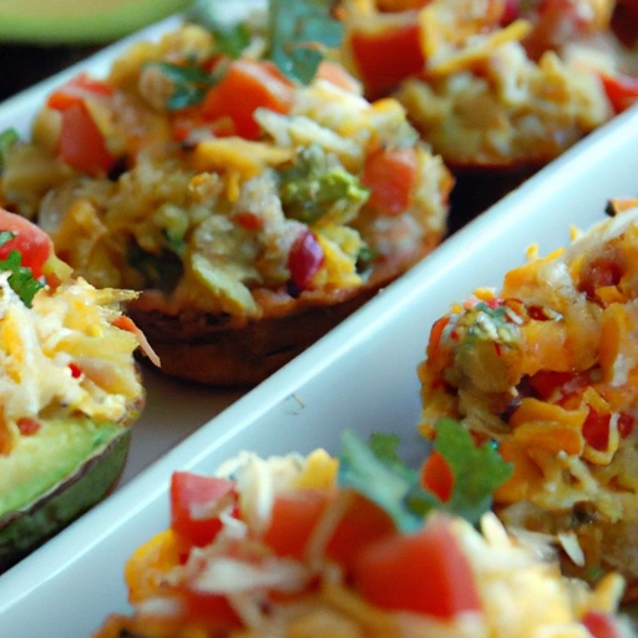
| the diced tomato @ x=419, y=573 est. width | 18 mm |
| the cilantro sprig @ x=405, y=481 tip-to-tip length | 27 mm |
